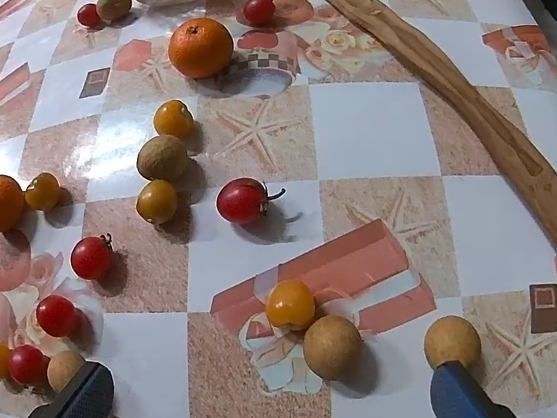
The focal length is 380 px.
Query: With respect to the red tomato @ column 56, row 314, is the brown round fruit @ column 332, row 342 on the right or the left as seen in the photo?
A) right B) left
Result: A
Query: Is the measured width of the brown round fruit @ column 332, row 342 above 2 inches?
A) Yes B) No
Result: B
